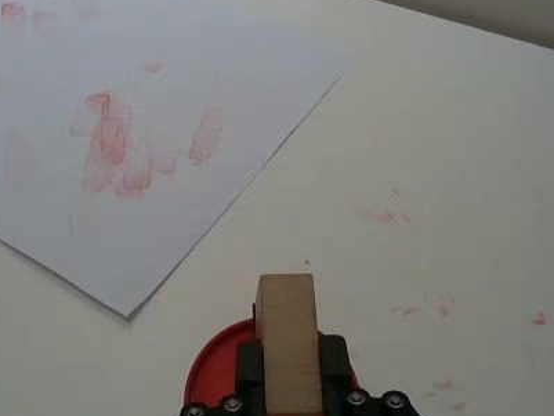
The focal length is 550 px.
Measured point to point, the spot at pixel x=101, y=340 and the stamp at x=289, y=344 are 8.8 centimeters apart.
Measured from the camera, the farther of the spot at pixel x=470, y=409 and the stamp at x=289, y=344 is the spot at pixel x=470, y=409.
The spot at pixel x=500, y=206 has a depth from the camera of 27.1 centimeters.
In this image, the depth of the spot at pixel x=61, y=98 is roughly 27.7 centimeters.
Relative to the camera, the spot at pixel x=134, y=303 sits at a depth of 22.2 centimeters.
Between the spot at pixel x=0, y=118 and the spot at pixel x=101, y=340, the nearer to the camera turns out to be the spot at pixel x=101, y=340.
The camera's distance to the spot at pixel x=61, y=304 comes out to 21.9 centimeters.
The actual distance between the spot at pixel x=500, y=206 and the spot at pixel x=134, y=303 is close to 18.2 centimeters.
